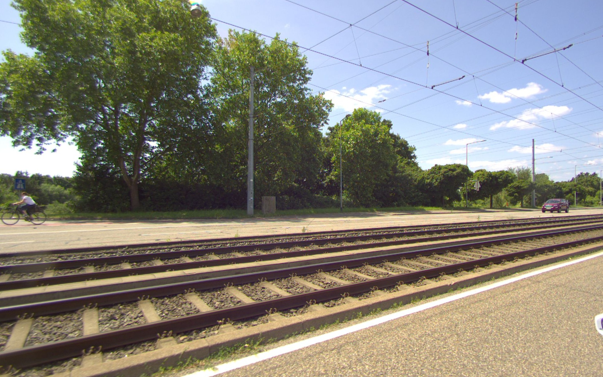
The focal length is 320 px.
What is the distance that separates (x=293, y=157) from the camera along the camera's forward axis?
26.6m

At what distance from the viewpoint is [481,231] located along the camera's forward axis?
1363cm

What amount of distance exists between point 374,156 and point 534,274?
29.1m

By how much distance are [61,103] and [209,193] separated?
13107mm

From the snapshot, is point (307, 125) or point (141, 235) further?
point (307, 125)

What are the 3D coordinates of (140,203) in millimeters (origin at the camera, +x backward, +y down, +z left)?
(-28537, 1298, 14480)

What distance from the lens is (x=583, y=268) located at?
663 cm

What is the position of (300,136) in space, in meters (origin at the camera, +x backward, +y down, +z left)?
(-28.55, -4.52, 0.06)

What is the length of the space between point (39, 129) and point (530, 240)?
1336 inches

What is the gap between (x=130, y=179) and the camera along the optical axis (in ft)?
92.2

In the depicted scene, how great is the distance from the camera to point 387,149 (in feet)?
110

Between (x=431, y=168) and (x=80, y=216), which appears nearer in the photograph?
(x=80, y=216)

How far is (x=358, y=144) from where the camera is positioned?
108 feet

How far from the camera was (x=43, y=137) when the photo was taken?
26.4 m

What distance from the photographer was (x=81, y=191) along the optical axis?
27.5 m

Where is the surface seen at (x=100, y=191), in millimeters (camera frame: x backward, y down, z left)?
(-25809, 209, 16277)

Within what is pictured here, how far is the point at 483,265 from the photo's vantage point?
7452mm

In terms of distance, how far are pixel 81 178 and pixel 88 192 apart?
4.24 ft

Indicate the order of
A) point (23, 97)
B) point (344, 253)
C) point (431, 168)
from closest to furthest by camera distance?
point (344, 253), point (23, 97), point (431, 168)

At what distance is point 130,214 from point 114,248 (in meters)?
18.1

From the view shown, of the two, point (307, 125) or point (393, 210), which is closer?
point (307, 125)

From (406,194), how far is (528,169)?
2962 cm

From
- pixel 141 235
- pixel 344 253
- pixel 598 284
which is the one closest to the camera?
pixel 598 284
